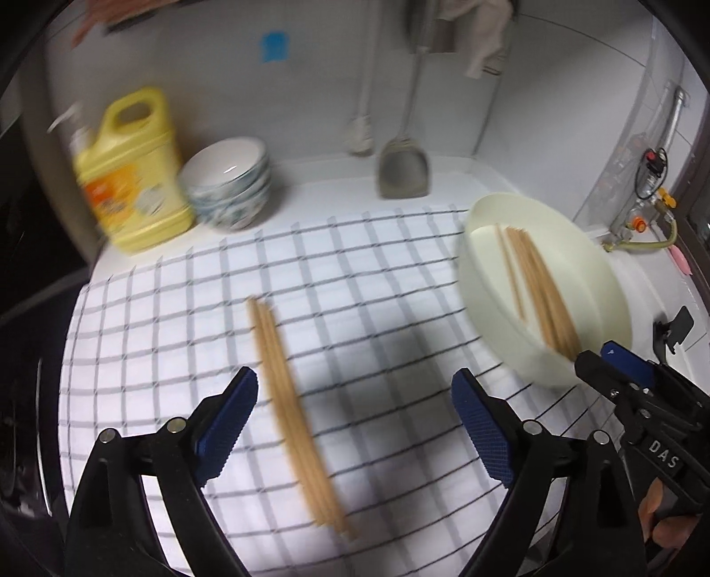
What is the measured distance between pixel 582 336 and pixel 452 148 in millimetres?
422

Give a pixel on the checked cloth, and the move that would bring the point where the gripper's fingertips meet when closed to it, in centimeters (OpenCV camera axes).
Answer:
[400,284], offset (5.3, -4.9, 18.4)

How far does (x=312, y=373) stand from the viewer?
0.24 meters

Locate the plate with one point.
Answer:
(590, 275)

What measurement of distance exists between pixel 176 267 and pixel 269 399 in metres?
0.20

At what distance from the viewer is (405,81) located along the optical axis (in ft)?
1.07

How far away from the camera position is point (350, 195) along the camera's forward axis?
41.3 cm

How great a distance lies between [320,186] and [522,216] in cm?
33.3

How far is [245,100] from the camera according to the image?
0.28m

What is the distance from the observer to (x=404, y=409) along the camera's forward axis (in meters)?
0.23

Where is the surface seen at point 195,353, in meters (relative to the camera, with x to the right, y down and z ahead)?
(-0.162, 0.058, 0.239)

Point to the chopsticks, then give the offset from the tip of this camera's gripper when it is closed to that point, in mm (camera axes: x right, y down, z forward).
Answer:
(293,417), offset (-53, 71, 86)

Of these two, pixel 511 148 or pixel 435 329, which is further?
pixel 511 148

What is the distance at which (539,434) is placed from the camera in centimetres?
6.1

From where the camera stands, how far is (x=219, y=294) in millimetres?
281

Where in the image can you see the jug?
(129,173)

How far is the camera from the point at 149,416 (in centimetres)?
19.2

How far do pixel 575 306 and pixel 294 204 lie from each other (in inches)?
17.65

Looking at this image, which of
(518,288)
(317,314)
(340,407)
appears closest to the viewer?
(340,407)

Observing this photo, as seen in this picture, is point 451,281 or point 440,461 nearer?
point 440,461

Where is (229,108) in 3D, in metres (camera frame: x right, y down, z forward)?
(-0.173, -0.258, 0.279)
